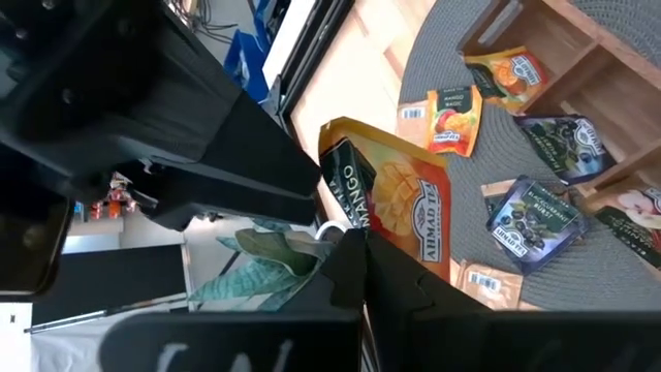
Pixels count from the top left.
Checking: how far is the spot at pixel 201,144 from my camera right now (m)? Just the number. 0.101
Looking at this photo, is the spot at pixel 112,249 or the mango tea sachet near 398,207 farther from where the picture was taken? spot at pixel 112,249
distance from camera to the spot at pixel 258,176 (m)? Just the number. 0.105
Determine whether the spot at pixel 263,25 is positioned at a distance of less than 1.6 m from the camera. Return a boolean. False
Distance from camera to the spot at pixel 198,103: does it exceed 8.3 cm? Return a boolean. True
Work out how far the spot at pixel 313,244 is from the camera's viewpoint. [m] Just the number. 0.387
